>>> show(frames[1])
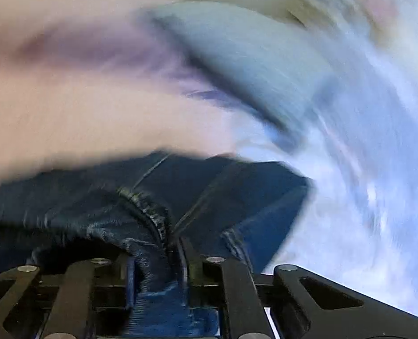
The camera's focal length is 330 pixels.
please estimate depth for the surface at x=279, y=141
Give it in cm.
52.4 cm.
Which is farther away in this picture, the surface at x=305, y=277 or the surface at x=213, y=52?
The surface at x=213, y=52.
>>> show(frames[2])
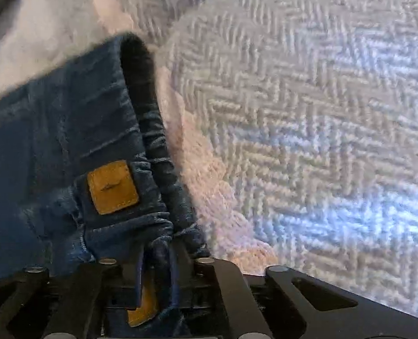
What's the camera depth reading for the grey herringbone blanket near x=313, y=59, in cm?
16.0 cm.
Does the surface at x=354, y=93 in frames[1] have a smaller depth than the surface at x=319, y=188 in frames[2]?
No.
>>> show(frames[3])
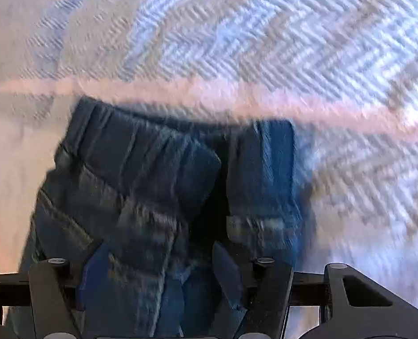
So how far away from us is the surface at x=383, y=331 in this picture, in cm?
5.7 cm.
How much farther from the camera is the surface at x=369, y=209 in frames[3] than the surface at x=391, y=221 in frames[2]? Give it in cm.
3.5 cm.
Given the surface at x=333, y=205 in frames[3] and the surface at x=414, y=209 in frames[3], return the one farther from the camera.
The surface at x=333, y=205 in frames[3].
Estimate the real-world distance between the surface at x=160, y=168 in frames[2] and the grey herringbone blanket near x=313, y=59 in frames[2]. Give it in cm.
9.8 cm.
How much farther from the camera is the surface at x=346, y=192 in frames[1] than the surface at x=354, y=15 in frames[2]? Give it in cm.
32.5 cm.
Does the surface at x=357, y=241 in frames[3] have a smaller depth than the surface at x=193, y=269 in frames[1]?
No.
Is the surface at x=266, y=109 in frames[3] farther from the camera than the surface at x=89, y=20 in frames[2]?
No.
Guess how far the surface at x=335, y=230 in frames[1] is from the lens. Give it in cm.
41.5 cm.
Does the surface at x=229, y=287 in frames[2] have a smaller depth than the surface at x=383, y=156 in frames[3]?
Yes.
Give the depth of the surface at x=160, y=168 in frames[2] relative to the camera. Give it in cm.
16.5 cm.
